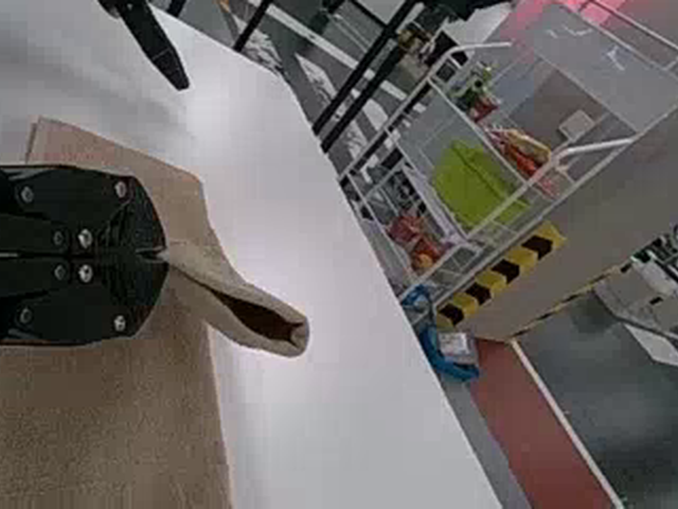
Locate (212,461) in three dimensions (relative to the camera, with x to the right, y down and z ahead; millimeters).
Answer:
(-88, 143, 315)

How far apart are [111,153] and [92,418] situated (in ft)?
0.899

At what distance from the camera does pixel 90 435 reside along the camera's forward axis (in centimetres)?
27.6

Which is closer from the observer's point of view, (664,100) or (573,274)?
(664,100)

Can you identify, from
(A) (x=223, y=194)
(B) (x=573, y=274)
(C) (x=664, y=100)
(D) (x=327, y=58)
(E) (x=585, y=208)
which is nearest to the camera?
(A) (x=223, y=194)

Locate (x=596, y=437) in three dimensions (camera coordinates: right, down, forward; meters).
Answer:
(1.674, 1.196, 3.051)

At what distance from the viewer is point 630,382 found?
4355 mm

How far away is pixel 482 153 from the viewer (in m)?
1.866

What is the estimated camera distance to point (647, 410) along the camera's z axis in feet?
13.413

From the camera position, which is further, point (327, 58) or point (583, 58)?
point (327, 58)

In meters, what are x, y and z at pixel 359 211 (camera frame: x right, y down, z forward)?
(0.103, -0.231, 2.460)

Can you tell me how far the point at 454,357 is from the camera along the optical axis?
7.307ft

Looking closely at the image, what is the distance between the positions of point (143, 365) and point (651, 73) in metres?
1.889

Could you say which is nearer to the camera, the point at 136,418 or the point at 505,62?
the point at 136,418

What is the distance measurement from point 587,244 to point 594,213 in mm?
272

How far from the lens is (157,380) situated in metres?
0.329

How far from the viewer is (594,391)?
3.601 m

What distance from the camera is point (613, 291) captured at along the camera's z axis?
20.501 ft

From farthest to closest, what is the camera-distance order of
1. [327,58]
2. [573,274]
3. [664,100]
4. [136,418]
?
[327,58] → [573,274] → [664,100] → [136,418]

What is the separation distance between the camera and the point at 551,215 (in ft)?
7.258

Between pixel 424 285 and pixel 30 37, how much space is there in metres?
1.540

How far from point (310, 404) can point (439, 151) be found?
208.4 cm

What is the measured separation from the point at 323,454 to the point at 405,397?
16.4 centimetres
